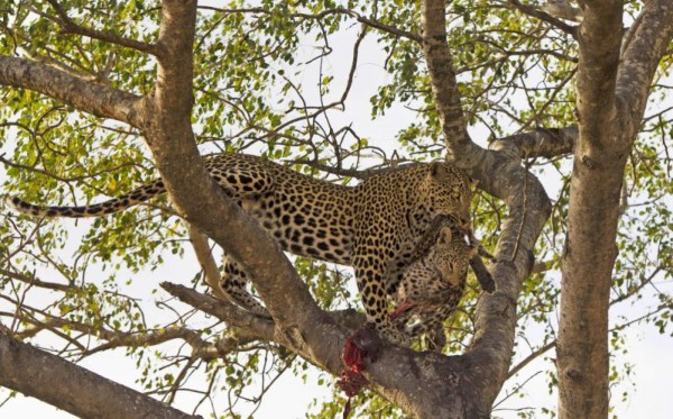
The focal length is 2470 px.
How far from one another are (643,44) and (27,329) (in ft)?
24.6

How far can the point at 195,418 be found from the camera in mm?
12094

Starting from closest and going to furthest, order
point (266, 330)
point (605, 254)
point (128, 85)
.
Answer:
1. point (605, 254)
2. point (266, 330)
3. point (128, 85)

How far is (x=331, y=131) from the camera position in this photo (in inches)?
677

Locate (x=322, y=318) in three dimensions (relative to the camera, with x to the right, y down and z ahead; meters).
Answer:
(-0.08, 0.59, 13.45)

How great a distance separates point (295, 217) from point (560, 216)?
273cm

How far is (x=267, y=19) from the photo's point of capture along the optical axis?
2017 centimetres

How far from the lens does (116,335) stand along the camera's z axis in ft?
60.0

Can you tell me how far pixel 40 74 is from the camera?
1316 centimetres

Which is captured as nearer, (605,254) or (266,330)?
(605,254)

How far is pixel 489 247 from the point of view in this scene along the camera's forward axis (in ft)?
78.6

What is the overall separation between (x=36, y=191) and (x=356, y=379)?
326 inches

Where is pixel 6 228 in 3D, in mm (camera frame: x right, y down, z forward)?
(-2647, 153, 19797)

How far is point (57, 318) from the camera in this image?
15.9 meters

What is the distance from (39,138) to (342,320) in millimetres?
5863

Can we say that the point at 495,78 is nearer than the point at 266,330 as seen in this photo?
No

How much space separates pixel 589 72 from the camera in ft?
34.5

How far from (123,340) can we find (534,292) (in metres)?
4.86

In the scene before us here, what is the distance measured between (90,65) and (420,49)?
2872mm

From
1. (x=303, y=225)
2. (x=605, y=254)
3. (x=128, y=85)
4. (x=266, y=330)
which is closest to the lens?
(x=605, y=254)

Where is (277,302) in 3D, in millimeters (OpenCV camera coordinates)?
(-316, 500, 13258)

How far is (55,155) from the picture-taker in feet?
65.2

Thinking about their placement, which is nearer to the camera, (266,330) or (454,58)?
(266,330)
